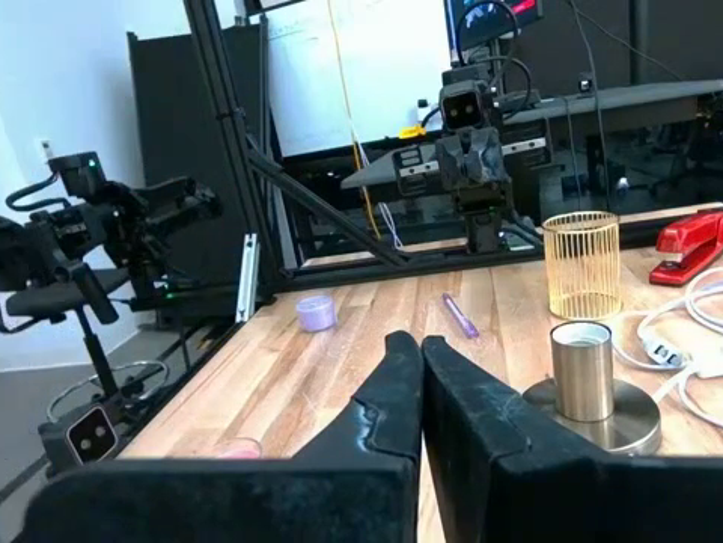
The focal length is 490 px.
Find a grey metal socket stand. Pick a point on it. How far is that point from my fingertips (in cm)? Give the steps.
Where the fingertips would meet: pixel (422, 357), depth ~ 10.9 cm
Grey metal socket stand: pixel (598, 406), depth ~ 33.5 cm
Forward = object depth - fingertip depth = 33.5 - 10.9 = 22.6 cm
Right of the fingertips ~ 14.3 cm
Down from the fingertips ~ 7.2 cm
Distance = sqrt(forward**2 + right**2 + down**2) = sqrt(22.6**2 + 14.3**2 + 7.2**2) = 27.7 cm
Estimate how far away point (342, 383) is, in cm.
49.9
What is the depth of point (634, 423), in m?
0.330
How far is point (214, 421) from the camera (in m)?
0.477
